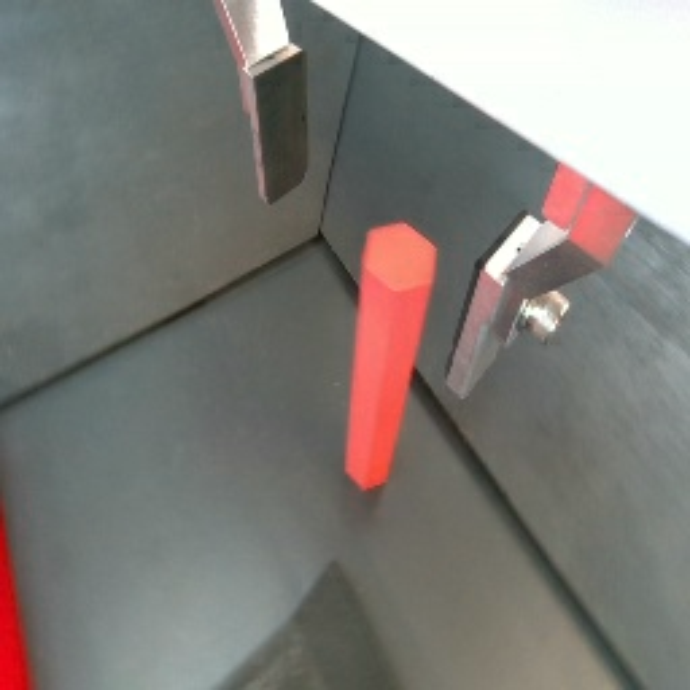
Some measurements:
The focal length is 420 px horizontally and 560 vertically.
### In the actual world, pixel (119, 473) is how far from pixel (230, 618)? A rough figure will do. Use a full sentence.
Measured in 3D, the distance from pixel (119, 473) to pixel (230, 618) is 110 mm.

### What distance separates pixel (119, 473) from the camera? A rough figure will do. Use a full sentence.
The distance between the lens and pixel (119, 473) is 290 mm.

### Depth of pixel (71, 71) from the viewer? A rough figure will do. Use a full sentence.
Pixel (71, 71) lies at roughly 303 mm from the camera.

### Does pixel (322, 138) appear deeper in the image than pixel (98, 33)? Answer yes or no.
yes

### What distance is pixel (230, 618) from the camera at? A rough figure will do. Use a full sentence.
Along the camera's viewing axis, pixel (230, 618) is 250 mm out.

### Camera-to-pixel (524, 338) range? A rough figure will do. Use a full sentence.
The camera's distance to pixel (524, 338) comes out to 285 mm.

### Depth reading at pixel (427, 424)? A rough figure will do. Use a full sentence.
In camera coordinates, pixel (427, 424) has a depth of 318 mm.

